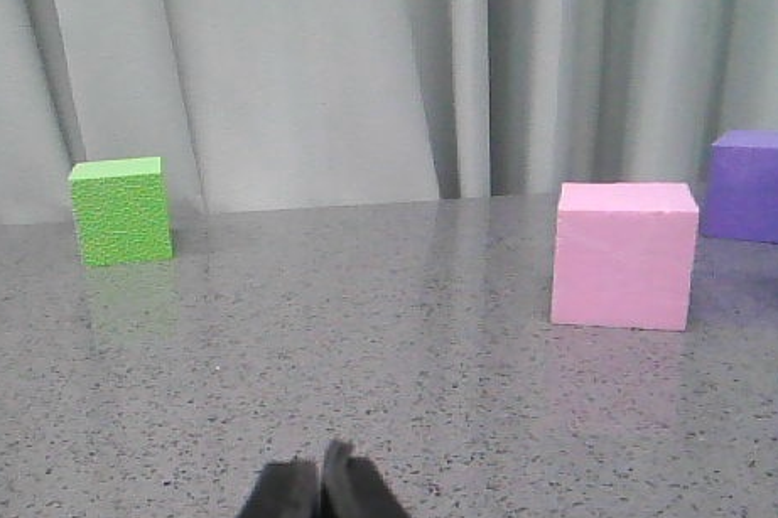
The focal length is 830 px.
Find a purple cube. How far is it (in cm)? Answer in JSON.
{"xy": [763, 172], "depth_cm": 51.5}
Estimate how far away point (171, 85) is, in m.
0.649
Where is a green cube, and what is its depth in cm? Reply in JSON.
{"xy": [118, 194], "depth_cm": 54.7}
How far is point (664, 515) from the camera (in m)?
0.268
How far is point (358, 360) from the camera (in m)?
0.394
